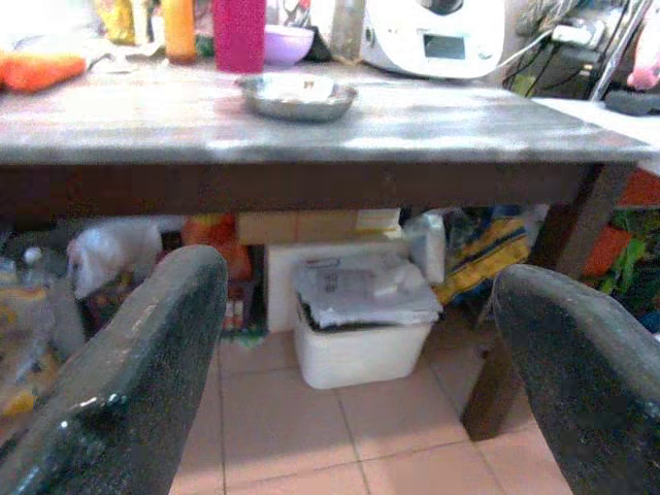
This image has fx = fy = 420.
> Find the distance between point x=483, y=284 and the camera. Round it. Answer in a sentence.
I'd say 111 centimeters.
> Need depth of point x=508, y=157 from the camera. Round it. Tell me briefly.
Around 51 centimeters.
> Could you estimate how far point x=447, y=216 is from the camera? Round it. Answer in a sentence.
Point x=447, y=216 sits about 114 centimeters away.
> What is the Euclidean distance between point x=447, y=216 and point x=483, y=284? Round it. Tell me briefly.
Somewhere around 21 centimeters.
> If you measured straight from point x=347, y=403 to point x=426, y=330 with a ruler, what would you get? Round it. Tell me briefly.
About 27 centimeters, straight-line.
